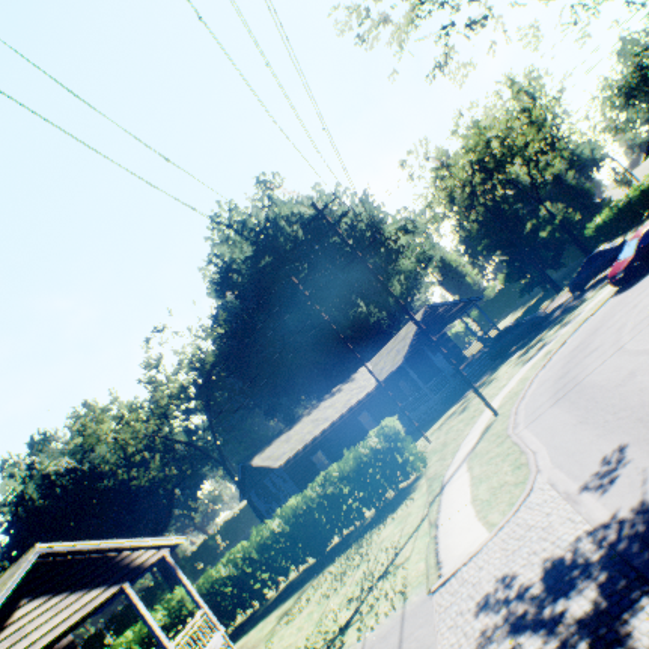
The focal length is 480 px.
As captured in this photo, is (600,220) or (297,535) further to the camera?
(600,220)

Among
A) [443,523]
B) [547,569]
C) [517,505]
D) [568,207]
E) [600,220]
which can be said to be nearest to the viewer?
[547,569]

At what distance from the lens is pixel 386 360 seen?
128ft

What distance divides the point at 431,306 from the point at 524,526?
95.4 feet

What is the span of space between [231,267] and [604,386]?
54427 mm

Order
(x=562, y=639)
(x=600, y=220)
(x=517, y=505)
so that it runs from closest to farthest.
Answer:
(x=562, y=639) < (x=517, y=505) < (x=600, y=220)

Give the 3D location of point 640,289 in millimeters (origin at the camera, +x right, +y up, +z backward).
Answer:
(13671, 1484, -19978)

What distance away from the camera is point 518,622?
670 cm

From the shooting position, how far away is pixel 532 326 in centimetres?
3197

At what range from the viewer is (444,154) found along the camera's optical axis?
56.7m

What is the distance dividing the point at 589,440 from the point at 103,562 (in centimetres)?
1480

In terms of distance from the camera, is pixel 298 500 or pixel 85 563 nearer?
pixel 85 563

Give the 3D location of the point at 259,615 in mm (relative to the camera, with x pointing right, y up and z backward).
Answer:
(-2683, -12344, -20320)

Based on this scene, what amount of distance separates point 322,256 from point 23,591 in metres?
47.8

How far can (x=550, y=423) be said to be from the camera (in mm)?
13598

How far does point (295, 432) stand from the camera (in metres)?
36.6

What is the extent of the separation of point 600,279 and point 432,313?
12.0 metres

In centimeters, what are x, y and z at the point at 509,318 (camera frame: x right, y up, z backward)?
(2634, 81, -6656)

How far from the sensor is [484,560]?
9.18 meters

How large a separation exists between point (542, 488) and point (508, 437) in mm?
5242

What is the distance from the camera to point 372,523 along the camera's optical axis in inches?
767

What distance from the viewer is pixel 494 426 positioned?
17.8 metres

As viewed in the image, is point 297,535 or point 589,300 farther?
point 589,300
